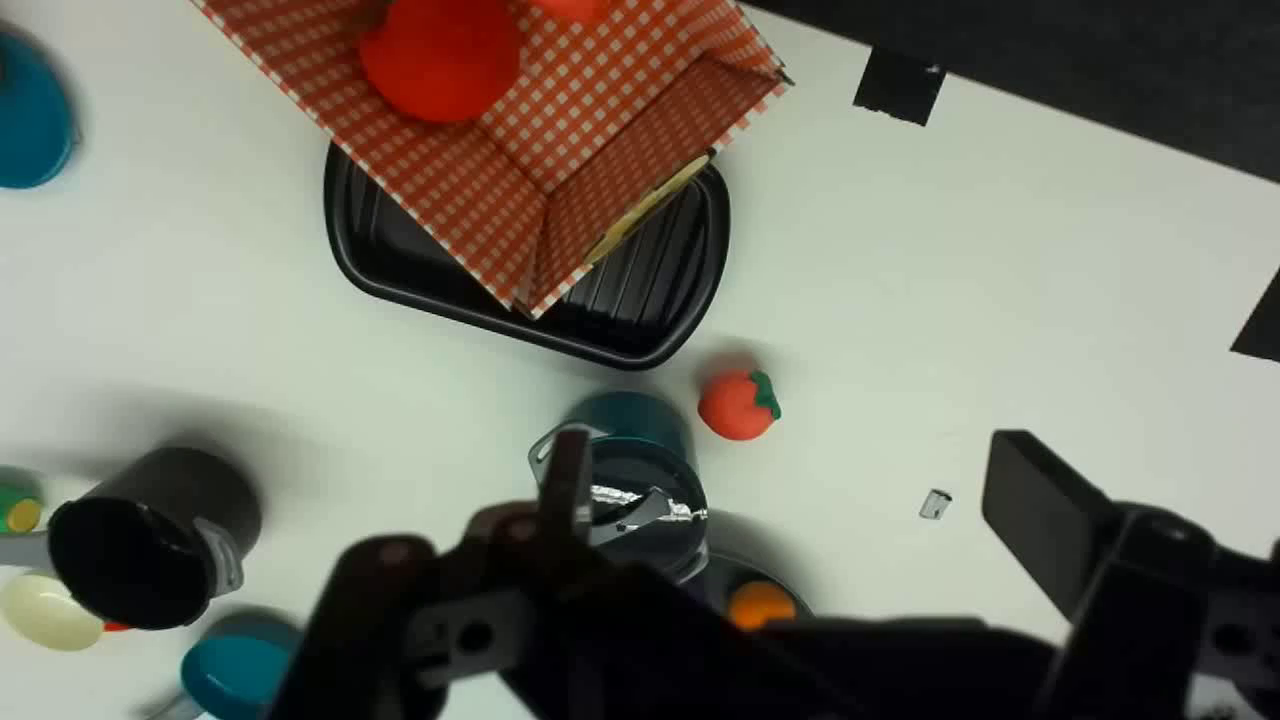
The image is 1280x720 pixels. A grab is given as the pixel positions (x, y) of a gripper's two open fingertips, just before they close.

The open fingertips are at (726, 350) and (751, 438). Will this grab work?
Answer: Yes

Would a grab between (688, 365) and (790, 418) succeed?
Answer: Yes

